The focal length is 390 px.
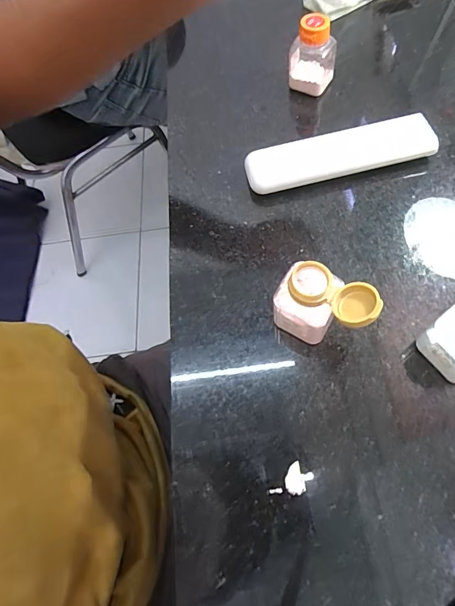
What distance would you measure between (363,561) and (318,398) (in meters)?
0.095

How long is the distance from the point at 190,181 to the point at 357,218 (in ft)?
0.543

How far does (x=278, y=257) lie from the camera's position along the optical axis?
0.332 meters

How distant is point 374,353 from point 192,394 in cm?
13.9

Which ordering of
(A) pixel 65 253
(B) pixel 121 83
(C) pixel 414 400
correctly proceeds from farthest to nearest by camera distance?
1. (A) pixel 65 253
2. (B) pixel 121 83
3. (C) pixel 414 400

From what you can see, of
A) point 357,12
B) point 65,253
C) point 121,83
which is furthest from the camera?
point 65,253

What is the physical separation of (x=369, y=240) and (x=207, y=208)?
152 millimetres

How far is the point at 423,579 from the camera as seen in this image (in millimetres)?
244

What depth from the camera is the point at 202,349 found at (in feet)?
1.021

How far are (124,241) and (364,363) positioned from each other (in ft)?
3.730

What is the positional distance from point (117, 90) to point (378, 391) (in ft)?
2.550

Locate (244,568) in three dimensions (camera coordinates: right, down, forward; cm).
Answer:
(1.2, 15.7, 25.9)

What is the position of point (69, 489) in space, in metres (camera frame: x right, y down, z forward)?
(-0.122, 0.141, 0.338)

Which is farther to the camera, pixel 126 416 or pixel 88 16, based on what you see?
pixel 126 416

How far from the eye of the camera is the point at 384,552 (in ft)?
0.823

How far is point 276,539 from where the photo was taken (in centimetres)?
26.2

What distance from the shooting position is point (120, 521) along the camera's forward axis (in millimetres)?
388

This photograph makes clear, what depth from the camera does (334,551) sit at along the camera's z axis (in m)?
0.255

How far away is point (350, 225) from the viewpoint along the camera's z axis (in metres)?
0.334

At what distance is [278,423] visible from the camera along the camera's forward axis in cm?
28.5

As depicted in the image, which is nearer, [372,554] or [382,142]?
[372,554]

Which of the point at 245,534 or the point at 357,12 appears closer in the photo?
the point at 245,534

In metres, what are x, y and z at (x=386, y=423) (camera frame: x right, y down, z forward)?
(0.111, 0.081, 0.275)
